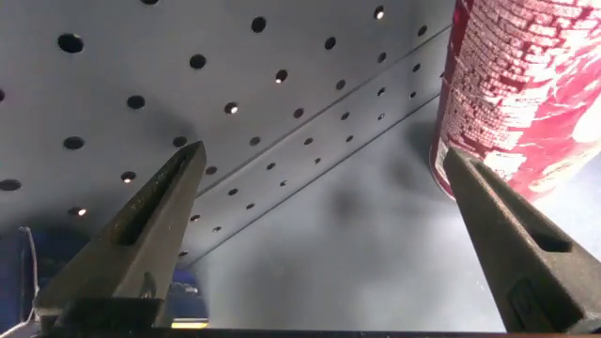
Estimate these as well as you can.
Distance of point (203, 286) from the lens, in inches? 7.2
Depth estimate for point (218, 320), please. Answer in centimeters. 17.4
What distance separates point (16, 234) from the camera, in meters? 0.109
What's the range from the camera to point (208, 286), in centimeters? 18.3
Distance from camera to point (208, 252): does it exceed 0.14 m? Yes.
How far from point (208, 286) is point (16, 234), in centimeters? 9.8
